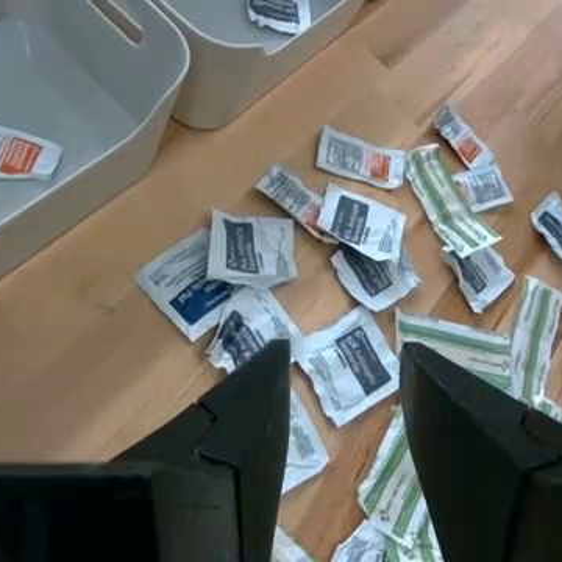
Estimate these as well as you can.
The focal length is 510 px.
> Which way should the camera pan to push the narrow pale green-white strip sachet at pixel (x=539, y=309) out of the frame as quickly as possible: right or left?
left
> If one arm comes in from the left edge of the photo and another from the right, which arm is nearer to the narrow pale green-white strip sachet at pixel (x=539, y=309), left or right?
right
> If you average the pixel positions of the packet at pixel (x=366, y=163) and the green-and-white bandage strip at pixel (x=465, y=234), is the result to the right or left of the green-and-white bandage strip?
left
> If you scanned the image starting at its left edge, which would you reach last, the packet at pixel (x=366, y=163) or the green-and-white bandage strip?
the green-and-white bandage strip
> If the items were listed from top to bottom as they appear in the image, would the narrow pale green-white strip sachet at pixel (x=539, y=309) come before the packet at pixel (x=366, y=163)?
no
